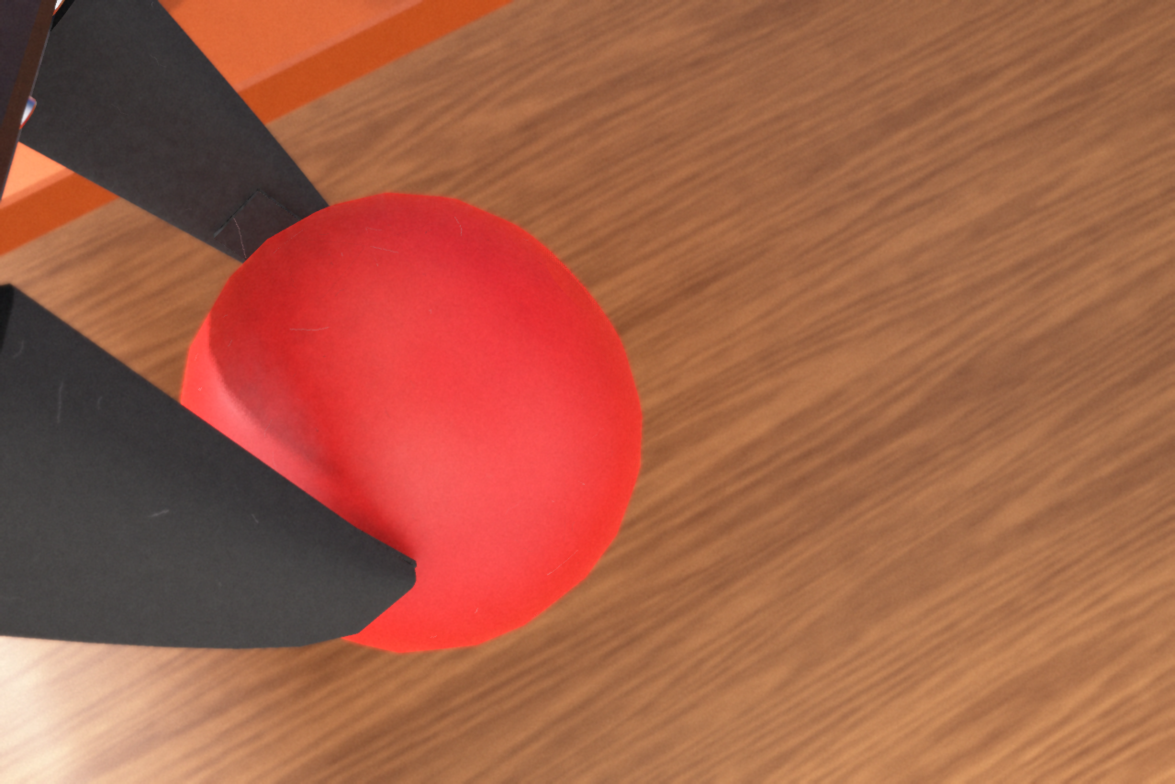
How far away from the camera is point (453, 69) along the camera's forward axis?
1.211 m

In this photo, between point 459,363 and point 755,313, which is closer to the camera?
point 459,363

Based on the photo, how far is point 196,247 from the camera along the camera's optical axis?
3.794 feet

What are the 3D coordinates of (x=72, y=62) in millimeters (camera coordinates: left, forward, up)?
(80, 192, 51)

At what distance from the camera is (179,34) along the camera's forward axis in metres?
0.207

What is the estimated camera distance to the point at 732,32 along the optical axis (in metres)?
1.216

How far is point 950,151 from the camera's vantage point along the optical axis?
3.825 ft

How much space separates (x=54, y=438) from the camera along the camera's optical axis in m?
0.115

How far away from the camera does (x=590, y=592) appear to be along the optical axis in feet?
3.413

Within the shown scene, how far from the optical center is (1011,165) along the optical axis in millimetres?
1159

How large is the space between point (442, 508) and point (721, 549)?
0.899 meters

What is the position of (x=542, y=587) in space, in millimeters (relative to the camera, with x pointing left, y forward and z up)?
(7, 183, -29)

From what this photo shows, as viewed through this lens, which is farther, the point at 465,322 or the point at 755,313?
the point at 755,313

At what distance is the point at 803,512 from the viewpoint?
1.057m

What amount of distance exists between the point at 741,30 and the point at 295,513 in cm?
114.9

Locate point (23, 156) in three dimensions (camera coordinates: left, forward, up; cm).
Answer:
(20.8, 45.3, 8.7)

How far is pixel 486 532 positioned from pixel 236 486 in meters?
0.043

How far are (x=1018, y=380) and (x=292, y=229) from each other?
0.998 m

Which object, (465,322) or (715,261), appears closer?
(465,322)

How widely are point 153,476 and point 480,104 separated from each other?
3.651ft

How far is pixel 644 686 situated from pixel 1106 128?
2.238 feet
